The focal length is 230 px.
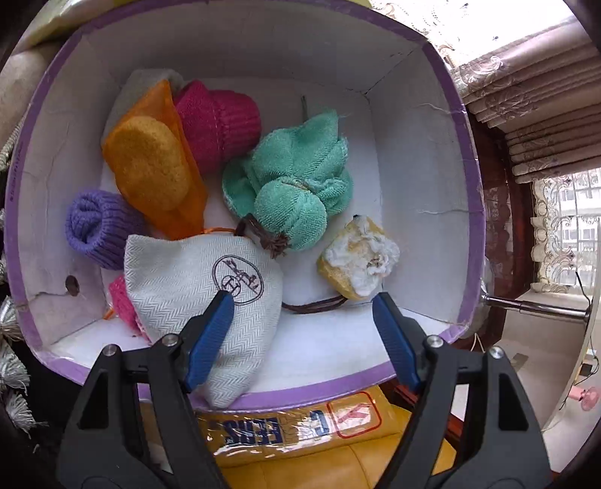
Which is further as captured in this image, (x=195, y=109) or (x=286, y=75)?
(x=286, y=75)

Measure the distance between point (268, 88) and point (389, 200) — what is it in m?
0.166

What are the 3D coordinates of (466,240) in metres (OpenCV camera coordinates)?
(0.118, 0.005, 0.138)

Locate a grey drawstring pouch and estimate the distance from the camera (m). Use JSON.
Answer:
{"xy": [188, 286], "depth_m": 0.109}

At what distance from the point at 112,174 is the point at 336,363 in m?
0.239

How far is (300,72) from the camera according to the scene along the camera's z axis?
0.191 meters

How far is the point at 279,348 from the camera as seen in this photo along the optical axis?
0.465 feet

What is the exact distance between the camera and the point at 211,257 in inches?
5.06

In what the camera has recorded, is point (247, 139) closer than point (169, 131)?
No

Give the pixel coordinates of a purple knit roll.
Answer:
(98, 230)

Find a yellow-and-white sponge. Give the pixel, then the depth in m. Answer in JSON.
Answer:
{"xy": [357, 260], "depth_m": 0.188}

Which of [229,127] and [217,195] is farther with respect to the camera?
[217,195]

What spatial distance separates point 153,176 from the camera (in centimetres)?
12.7

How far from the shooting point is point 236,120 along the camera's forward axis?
0.147 metres

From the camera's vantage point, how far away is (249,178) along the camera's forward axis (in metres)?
0.179

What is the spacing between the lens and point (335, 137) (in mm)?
164

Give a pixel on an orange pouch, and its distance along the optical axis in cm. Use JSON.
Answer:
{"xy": [150, 169], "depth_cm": 12.4}

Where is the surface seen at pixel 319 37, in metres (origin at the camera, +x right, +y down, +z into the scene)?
(0.013, -0.164, 0.142)

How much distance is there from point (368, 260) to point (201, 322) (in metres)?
0.143

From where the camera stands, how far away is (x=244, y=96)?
0.149 meters

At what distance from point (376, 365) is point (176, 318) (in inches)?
4.34

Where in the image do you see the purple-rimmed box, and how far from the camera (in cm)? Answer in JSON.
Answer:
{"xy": [466, 211], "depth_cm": 13.9}

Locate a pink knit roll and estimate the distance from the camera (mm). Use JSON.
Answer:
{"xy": [218, 120], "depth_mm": 140}
